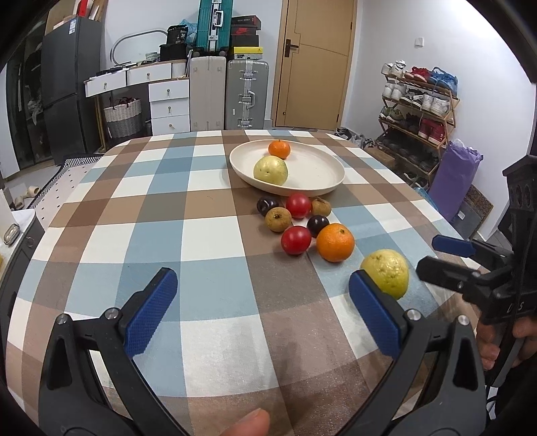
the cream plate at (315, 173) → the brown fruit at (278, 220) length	21.6 centimetres
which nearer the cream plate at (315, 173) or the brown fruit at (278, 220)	The brown fruit
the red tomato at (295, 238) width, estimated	3.7 centimetres
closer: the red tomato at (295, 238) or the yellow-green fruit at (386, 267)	The yellow-green fruit
